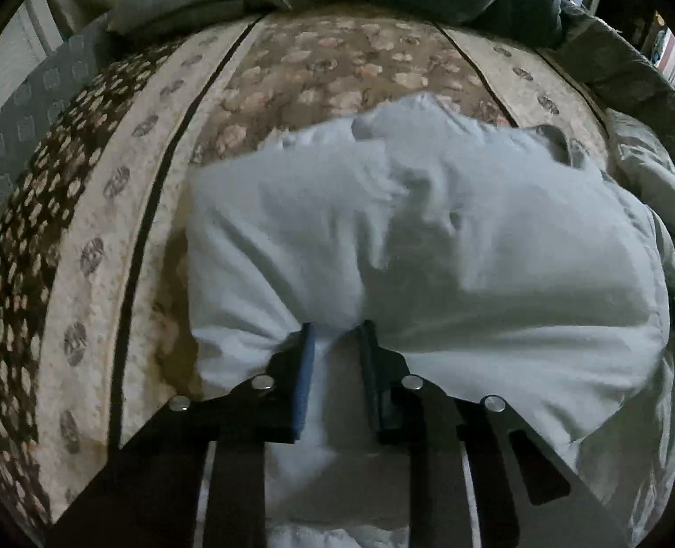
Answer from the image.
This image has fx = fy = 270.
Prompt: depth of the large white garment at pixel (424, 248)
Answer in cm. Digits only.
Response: 12.4

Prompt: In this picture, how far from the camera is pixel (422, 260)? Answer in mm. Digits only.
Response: 123

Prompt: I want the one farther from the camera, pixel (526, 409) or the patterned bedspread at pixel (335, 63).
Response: patterned bedspread at pixel (335, 63)

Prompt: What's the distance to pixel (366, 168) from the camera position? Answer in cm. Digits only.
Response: 14.2

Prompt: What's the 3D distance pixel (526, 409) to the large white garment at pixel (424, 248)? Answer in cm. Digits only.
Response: 9.9

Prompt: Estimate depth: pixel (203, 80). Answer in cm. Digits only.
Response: 30.9

